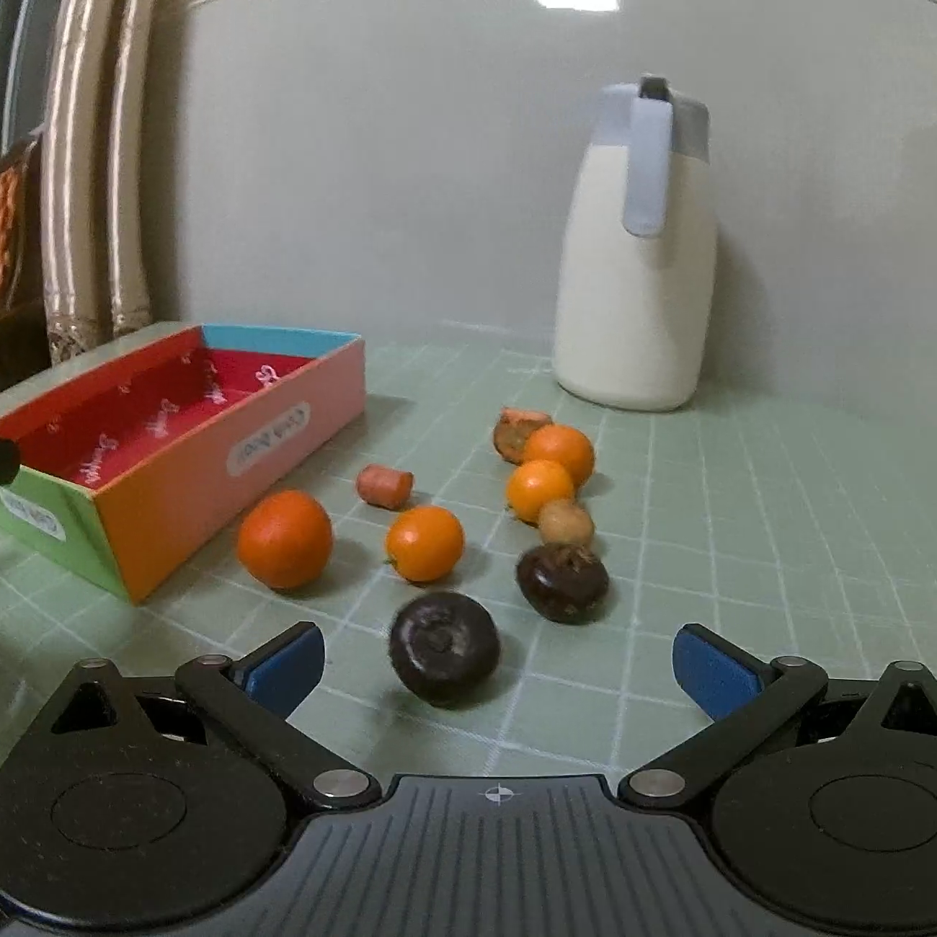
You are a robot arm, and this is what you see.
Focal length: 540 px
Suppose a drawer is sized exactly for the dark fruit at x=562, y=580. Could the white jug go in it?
no
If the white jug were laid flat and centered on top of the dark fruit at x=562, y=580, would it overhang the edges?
yes
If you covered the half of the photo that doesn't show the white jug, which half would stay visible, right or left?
right
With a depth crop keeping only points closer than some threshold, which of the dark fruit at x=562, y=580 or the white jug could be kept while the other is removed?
the dark fruit
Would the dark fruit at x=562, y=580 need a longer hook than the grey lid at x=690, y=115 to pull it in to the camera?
no
